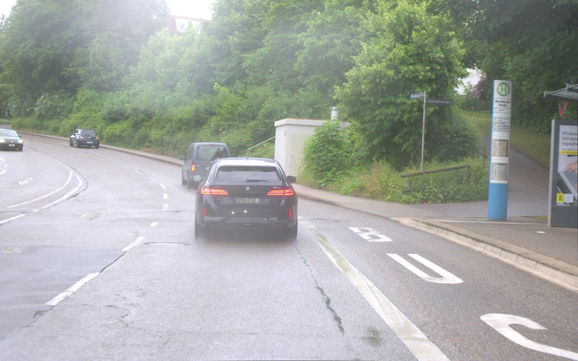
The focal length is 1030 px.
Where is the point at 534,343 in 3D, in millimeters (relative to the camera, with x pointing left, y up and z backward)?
(-2147, -1439, -8961)

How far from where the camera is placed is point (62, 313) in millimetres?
10056

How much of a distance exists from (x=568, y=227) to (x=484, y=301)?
1116 centimetres

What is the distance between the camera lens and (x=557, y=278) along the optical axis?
1353 centimetres

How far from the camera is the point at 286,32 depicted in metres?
64.1

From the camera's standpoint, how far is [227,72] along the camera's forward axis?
241ft

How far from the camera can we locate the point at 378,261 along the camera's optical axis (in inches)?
626

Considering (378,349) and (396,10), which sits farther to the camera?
(396,10)

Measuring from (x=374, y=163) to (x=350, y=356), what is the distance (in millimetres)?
29586

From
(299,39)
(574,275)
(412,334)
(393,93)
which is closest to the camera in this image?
(412,334)

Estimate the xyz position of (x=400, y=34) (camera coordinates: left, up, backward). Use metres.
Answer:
(-4.07, 5.09, -37.07)

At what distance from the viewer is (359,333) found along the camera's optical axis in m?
9.25

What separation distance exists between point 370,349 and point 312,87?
167ft

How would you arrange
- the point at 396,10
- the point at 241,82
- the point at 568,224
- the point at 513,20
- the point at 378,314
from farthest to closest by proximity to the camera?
the point at 241,82 > the point at 396,10 > the point at 513,20 > the point at 568,224 > the point at 378,314

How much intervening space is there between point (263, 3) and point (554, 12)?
171 feet

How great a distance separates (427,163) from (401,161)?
1.03 metres

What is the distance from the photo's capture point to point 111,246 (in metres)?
17.8

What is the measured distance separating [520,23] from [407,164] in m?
15.5

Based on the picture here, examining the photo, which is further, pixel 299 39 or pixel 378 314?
pixel 299 39

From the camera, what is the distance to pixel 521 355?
839 cm

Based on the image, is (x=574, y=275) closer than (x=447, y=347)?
No

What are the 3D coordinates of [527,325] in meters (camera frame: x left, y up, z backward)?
(-2.30, -1.41, -9.89)

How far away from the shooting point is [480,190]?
32941mm
